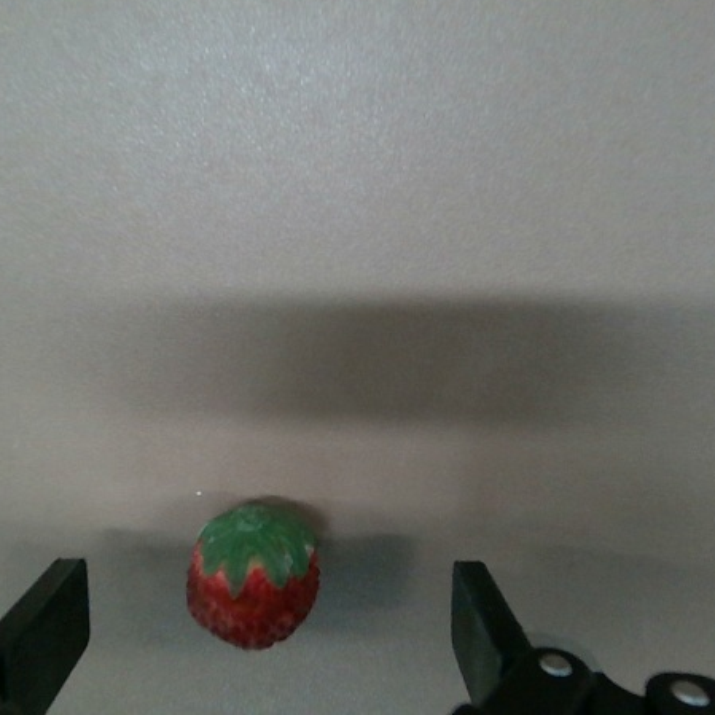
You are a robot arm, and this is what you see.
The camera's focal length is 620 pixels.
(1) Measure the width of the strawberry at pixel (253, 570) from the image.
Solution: ~3.1 cm
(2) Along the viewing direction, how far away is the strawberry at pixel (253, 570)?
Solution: ~14.1 cm
